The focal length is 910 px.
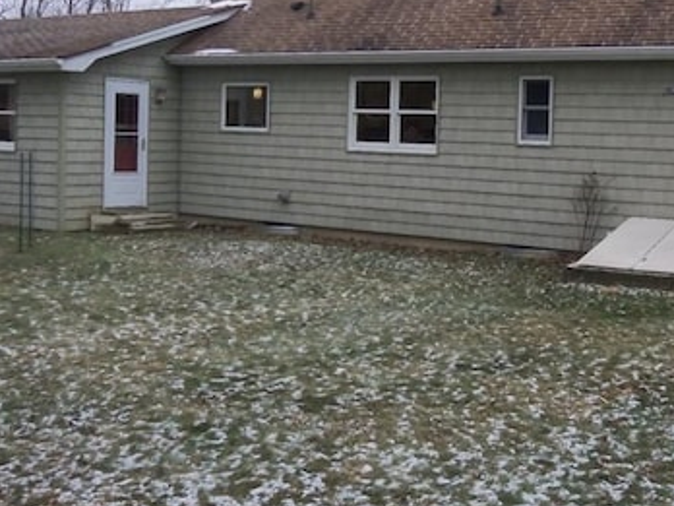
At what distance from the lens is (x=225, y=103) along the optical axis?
14937mm

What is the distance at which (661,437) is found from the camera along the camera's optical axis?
519 centimetres

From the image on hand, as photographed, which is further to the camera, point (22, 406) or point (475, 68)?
point (475, 68)

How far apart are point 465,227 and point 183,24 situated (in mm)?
5920

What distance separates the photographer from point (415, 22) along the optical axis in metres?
13.2

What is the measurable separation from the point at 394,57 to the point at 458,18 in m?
1.14

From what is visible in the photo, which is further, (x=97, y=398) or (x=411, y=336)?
(x=411, y=336)

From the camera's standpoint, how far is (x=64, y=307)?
8819mm

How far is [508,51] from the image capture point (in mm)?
11616

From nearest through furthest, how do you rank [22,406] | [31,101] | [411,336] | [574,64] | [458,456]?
[458,456]
[22,406]
[411,336]
[574,64]
[31,101]

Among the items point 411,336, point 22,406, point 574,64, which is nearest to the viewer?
point 22,406

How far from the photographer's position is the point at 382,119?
13.3 meters

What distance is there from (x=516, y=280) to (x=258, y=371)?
451cm

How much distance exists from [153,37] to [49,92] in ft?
5.87

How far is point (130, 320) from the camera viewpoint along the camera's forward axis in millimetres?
8291

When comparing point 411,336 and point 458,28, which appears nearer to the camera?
point 411,336

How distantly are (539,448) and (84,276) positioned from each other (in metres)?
6.60

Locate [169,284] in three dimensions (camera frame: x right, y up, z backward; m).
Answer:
(-1.76, -0.32, -10.01)

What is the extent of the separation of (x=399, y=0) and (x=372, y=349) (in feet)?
27.2

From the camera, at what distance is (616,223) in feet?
37.2

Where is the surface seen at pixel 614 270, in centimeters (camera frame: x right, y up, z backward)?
(306, -20, -981)

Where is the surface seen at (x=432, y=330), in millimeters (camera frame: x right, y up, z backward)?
(829, -663, -7854)

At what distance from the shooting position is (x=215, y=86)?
14999mm
